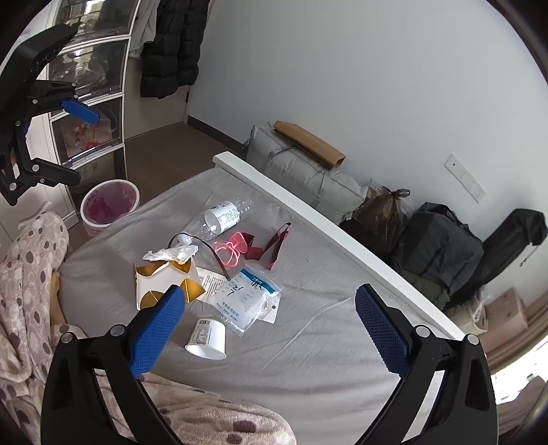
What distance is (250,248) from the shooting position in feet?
1.494

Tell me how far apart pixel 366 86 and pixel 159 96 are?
126.2 centimetres

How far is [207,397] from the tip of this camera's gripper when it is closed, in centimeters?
21.8

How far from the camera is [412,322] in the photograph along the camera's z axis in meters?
0.493

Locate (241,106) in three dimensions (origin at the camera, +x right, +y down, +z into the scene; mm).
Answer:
(-205, -895, 1349)

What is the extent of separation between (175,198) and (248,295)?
1.058 ft

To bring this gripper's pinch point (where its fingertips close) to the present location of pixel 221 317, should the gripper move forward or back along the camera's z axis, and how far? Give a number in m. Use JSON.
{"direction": "forward", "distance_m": 0.246}

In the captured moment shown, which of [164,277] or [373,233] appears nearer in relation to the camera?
[164,277]

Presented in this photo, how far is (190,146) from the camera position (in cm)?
148.4

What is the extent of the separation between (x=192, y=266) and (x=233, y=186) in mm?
305

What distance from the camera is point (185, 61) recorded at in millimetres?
1045

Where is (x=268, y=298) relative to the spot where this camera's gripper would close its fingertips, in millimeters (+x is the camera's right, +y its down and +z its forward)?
(-4, 109, 299)

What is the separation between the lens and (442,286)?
88.0 centimetres

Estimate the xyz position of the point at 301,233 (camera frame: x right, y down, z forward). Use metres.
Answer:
(0.090, 0.011, 0.585)

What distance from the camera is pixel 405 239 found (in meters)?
1.006

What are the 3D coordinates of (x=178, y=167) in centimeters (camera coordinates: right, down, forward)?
(-61.1, -41.5, 128.6)

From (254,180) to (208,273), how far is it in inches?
12.98

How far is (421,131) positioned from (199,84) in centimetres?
167.1

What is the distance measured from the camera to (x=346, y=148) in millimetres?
1131

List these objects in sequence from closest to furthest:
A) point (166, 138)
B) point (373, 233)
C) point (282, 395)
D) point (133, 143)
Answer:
1. point (282, 395)
2. point (373, 233)
3. point (133, 143)
4. point (166, 138)

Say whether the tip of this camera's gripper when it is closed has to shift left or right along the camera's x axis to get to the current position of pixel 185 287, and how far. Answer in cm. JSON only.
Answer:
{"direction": "left", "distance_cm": 16.0}

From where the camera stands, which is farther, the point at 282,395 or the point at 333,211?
the point at 333,211

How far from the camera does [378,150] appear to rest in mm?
1022

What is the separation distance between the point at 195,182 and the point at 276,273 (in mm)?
354

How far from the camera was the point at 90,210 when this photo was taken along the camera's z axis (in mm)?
616

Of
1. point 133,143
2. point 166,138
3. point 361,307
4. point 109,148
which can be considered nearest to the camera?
point 361,307

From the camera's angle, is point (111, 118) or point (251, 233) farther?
point (111, 118)
